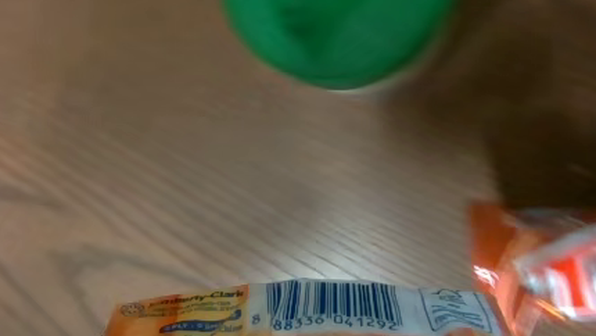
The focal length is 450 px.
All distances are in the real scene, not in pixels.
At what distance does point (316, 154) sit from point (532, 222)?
0.10 meters

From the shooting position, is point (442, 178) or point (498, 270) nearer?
point (498, 270)

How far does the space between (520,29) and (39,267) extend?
28.8 centimetres

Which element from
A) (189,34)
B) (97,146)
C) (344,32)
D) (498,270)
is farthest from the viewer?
(97,146)

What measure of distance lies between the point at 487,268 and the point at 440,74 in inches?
3.31

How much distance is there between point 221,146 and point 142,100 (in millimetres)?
51

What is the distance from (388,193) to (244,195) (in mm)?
72

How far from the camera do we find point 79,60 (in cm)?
24.8

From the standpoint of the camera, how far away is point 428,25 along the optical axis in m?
0.12

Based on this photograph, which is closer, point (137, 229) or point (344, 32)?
point (344, 32)

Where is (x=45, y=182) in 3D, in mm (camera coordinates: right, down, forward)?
(-149, 9, 263)

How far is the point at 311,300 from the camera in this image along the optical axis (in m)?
0.08

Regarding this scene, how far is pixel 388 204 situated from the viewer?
20.8 cm

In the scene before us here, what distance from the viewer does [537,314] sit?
6.30 inches

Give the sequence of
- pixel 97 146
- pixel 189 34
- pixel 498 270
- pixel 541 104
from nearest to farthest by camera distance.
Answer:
1. pixel 498 270
2. pixel 541 104
3. pixel 189 34
4. pixel 97 146

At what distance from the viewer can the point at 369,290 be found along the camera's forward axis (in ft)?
0.28

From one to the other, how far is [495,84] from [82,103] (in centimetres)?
21.1

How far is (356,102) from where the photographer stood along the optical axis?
0.21 meters

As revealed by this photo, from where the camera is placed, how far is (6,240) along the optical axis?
0.906 ft

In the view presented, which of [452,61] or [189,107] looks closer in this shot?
[452,61]

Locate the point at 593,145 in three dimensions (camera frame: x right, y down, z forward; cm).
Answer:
(12.0, -0.9, 18.2)

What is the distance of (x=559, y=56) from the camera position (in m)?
0.18

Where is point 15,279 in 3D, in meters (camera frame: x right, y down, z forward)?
(-0.177, 0.070, 0.277)
